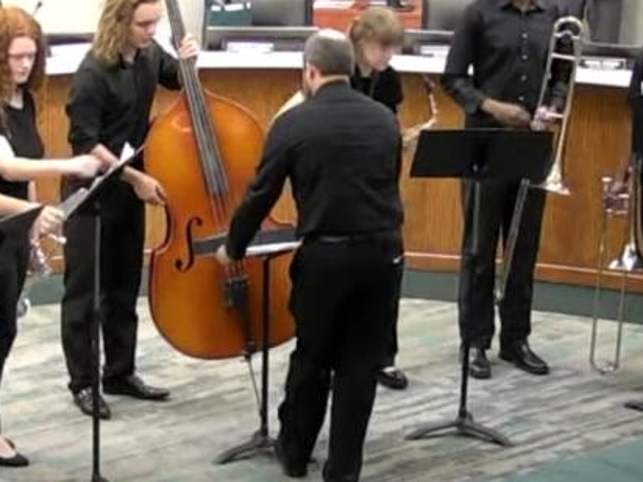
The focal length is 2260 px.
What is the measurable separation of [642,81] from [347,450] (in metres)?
1.91

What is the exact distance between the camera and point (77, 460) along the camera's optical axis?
749 centimetres

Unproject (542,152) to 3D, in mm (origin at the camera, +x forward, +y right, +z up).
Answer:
(7489, 720, 292)

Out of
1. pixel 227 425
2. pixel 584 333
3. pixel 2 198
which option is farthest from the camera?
pixel 584 333

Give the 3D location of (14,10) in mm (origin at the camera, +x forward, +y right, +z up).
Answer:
(7049, -962, 726)

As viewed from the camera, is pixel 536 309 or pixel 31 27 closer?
pixel 31 27

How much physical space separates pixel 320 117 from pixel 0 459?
162 centimetres

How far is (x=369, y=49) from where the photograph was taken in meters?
7.59

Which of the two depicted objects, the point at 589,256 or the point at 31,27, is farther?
the point at 589,256

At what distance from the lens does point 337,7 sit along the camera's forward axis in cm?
1269

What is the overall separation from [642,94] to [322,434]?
1625 millimetres

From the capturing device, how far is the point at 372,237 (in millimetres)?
6837

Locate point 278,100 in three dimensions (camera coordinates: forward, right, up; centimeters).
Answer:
(961, -18, 60)

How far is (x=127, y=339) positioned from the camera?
811 cm

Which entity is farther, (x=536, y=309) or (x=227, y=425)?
(x=536, y=309)

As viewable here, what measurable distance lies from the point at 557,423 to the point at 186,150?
174 cm

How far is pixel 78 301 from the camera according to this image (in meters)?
7.95

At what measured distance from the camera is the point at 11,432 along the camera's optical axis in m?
7.74

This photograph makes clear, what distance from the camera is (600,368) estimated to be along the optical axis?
881 cm

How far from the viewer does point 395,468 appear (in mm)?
7559

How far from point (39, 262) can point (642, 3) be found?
21.4 ft

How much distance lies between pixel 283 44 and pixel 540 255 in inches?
55.7

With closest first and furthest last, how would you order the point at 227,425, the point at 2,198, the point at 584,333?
the point at 2,198 < the point at 227,425 < the point at 584,333
